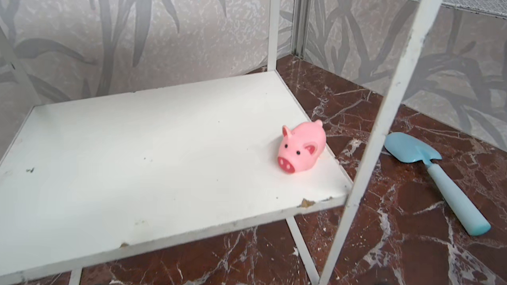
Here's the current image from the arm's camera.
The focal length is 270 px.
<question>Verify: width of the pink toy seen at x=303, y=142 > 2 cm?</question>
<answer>yes</answer>
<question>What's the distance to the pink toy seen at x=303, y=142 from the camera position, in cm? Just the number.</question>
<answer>20.9</answer>
